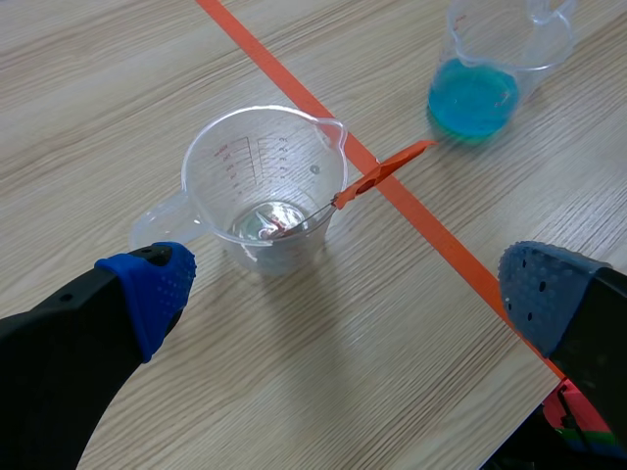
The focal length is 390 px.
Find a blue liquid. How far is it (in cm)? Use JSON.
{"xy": [473, 100], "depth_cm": 31.0}
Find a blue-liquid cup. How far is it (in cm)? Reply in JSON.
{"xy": [504, 44], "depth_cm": 33.6}
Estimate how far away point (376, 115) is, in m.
0.358
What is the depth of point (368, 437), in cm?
24.6
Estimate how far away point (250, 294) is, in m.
0.283
